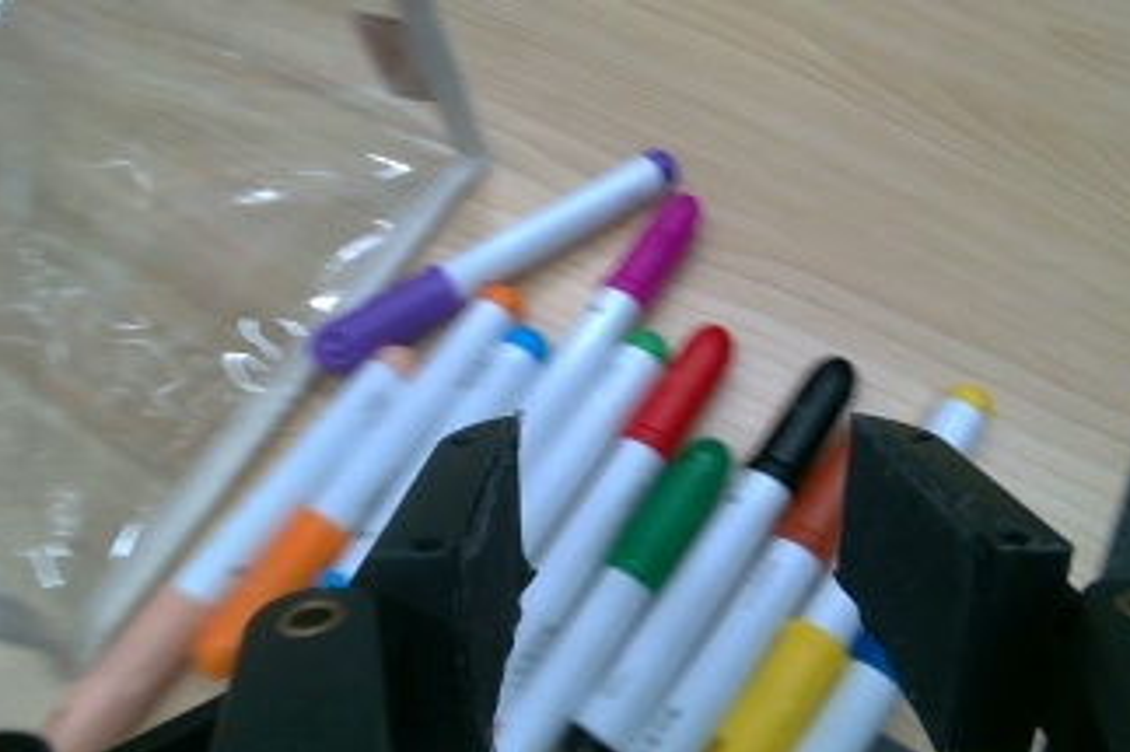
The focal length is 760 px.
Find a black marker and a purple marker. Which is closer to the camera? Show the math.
Black marker: at (753, 480), depth ≈ 20.6 cm
Purple marker: at (481, 264), depth ≈ 23.7 cm
Compare the depths: 20.6 < 23.7
Closer: black marker
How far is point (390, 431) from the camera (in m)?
0.213
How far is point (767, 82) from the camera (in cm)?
29.2
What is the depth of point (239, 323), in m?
0.244
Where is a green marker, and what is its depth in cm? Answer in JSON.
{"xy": [648, 533], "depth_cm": 20.1}
